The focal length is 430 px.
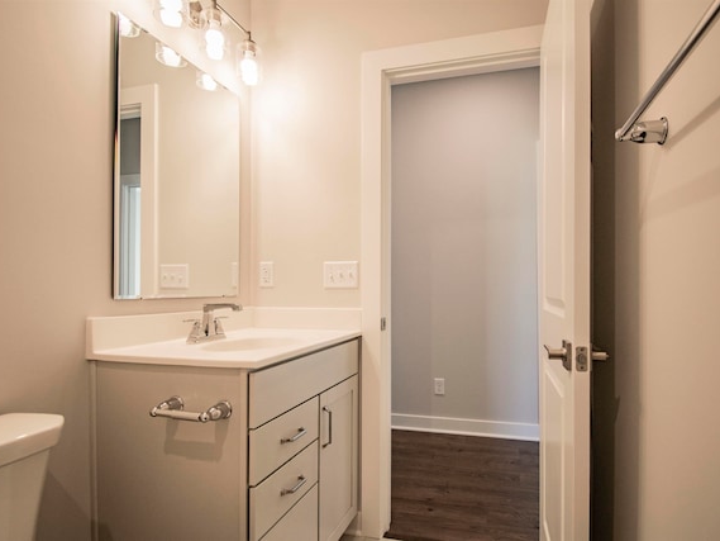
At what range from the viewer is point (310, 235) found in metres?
2.01

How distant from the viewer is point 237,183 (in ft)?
6.54

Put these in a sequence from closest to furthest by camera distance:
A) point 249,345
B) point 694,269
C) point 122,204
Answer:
1. point 694,269
2. point 122,204
3. point 249,345

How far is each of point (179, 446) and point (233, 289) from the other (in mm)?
896

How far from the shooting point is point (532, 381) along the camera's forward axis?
121 inches

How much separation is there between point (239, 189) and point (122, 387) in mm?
1076

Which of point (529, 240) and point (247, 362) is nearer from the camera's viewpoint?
point (247, 362)

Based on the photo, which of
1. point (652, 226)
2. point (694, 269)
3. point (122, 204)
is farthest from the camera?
point (122, 204)

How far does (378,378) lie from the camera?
1884mm

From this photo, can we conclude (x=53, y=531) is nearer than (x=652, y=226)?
No

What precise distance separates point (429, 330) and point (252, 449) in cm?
228

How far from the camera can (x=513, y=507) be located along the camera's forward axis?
2.14m

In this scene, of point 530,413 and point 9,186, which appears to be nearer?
point 9,186

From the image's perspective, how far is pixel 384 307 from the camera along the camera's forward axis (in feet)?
6.34

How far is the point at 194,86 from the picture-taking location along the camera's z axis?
1.73 meters

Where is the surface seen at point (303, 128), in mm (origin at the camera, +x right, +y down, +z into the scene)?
(-267, -663, 2026)

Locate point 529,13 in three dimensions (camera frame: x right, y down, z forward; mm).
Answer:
(688, -1044, 1786)

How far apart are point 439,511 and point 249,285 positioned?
1.41 m

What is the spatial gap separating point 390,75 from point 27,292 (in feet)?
5.25

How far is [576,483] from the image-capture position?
1031 mm

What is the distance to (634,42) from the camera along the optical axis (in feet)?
3.31

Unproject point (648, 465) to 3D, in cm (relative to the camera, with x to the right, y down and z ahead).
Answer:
(61, 41, 93)

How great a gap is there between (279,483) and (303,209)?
119cm
